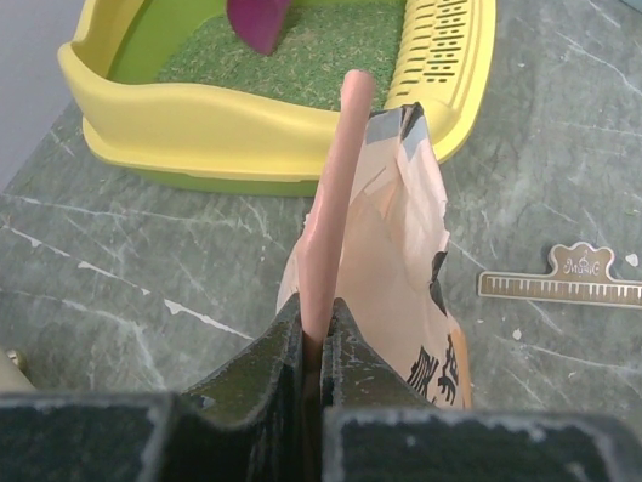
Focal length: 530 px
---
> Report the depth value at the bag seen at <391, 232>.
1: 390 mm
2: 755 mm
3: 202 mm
3
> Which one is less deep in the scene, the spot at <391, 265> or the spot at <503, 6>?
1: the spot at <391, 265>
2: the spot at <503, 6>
1
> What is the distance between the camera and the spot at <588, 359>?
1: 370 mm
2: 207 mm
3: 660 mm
1
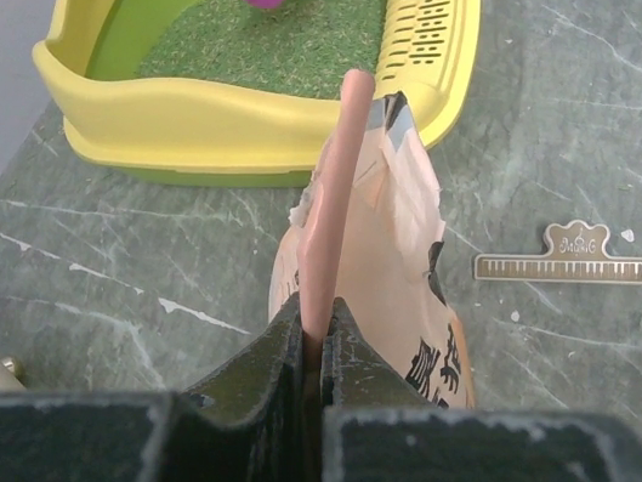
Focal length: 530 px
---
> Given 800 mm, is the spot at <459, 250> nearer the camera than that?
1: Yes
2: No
1
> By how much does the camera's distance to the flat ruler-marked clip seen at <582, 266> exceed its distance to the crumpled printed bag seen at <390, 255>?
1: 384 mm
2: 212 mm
2
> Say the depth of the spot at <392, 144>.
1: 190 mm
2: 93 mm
1
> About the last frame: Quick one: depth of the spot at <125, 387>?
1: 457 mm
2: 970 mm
1
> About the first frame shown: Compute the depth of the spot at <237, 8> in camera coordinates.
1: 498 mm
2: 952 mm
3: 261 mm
1
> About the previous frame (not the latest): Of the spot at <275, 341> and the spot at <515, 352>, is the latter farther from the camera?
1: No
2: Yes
2
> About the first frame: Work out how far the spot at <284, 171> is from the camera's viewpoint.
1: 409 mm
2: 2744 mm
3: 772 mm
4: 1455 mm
1
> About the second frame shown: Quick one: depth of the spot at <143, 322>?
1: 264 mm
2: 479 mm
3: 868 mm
2
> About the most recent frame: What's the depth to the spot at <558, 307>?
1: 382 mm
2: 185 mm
1
